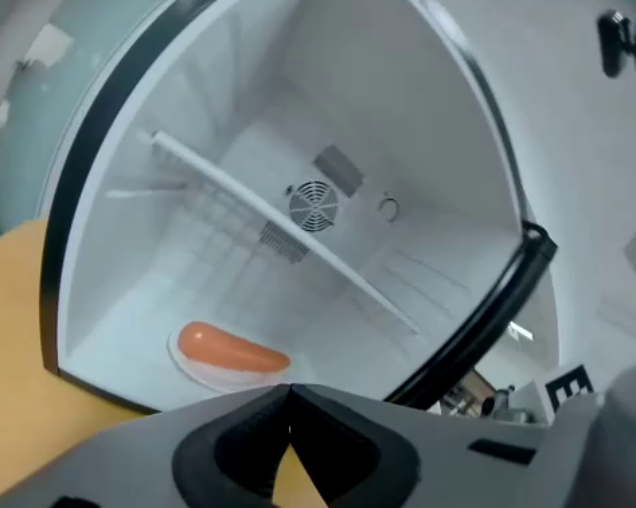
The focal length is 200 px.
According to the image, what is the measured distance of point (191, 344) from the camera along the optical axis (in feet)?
0.62

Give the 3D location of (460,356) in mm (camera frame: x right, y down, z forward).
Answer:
(189, 124, 219)

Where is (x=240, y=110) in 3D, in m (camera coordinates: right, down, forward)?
(-0.097, -0.196, 0.237)

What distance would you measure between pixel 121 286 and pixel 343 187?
0.35 m

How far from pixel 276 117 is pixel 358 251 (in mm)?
265

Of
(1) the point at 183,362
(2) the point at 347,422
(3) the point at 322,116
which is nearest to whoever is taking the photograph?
(2) the point at 347,422

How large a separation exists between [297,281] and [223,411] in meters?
0.32

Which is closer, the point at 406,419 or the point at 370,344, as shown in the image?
the point at 406,419

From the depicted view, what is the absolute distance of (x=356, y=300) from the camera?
38.9 cm

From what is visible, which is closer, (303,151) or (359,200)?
(303,151)

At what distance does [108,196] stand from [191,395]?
20.5 centimetres

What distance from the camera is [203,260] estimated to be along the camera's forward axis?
0.30 meters

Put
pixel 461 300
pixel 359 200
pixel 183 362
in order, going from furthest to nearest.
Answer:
pixel 359 200, pixel 461 300, pixel 183 362

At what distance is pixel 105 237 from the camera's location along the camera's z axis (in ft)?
0.34

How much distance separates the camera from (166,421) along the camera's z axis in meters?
0.05

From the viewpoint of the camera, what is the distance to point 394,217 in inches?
15.45

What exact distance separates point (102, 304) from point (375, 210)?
421 millimetres

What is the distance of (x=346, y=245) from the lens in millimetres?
375

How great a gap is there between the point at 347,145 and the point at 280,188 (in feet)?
0.44

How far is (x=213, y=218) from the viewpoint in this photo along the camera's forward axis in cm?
29.0

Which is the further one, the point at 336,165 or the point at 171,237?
the point at 336,165

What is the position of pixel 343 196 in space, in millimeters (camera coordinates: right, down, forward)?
(44, -97, 348)

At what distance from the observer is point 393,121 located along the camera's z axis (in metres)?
0.24
